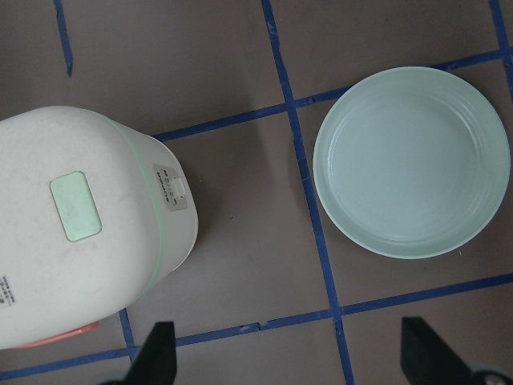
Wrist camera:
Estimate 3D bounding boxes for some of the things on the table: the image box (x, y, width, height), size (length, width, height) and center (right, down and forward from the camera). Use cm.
1. light green plate: [313, 67, 197, 191]; [19.8, 19.7, 2.1]; [16.5, -3.1, 40.0] cm

